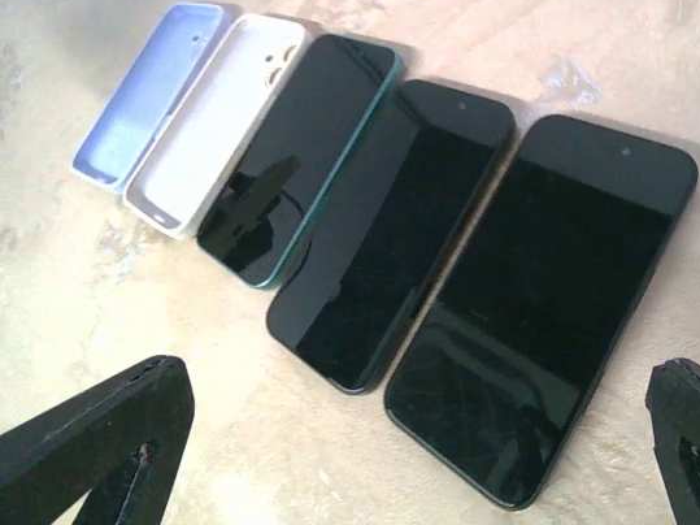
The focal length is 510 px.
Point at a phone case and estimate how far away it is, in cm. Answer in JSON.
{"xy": [186, 37], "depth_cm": 38.0}
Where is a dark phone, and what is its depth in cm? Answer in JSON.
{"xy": [403, 194], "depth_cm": 23.8}
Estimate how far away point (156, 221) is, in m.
0.305
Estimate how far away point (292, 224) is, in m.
0.261
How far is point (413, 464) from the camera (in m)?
0.199
